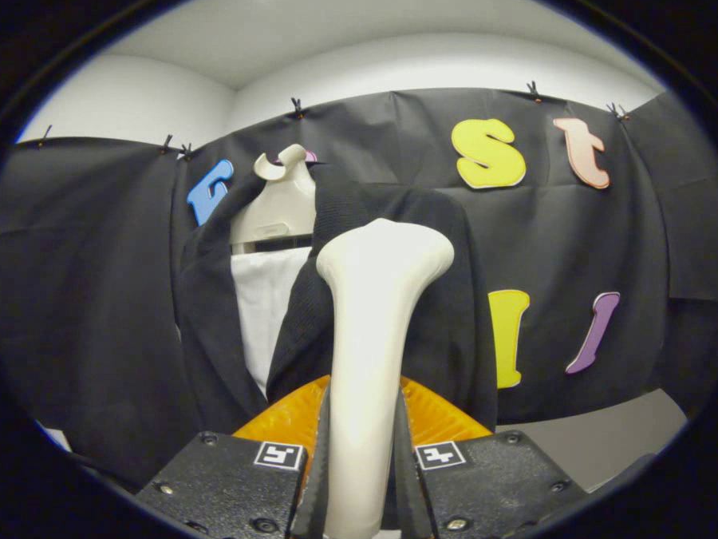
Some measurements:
<question>Need depth of the black jacket @ (x=447, y=325) from the camera. Round it. Reply in plain English.</question>
<answer>21 cm from the camera.</answer>
<question>Which one is closer to the lens, the white shirt panel @ (x=263, y=303) or the cream plastic garment steamer @ (x=371, y=359), in this image? Reply in plain English.</question>
<answer>The cream plastic garment steamer.</answer>
<question>Any idea how far the white shirt panel @ (x=263, y=303) is from point (x=309, y=91)? Round it. Reply in plain English.</question>
<answer>~135 cm</answer>
<question>Depth of point (x=472, y=169) from the viewer? Round it. Reply in plain English.</question>
<answer>Maybe 53 cm.</answer>
<question>What is the distance between the camera and point (x=209, y=389)? Round it. Reply in plain English.</question>
<answer>About 24 cm from the camera.</answer>
<question>So which is further, point (x=233, y=148) or point (x=416, y=355)? Reply in plain English.</question>
<answer>The farther one is point (x=233, y=148).</answer>
